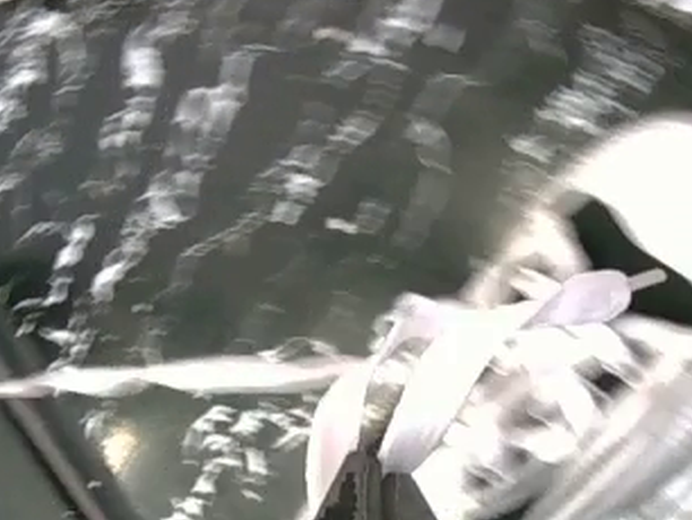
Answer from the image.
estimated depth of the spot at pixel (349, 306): 42 centimeters
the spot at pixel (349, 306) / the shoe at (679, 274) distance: 16 centimeters
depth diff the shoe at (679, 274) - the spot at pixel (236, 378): -15 centimeters
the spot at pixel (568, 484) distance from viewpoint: 30 centimeters
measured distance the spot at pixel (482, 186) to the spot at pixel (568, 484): 14 centimeters
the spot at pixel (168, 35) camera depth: 49 centimeters
